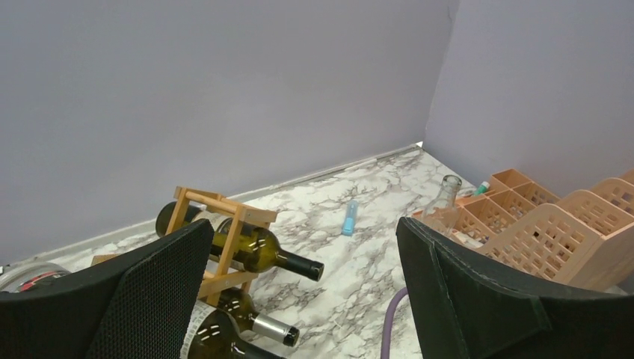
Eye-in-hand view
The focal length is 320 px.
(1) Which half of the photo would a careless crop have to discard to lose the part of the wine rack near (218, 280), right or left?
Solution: left
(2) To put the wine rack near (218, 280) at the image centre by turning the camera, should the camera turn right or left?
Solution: left
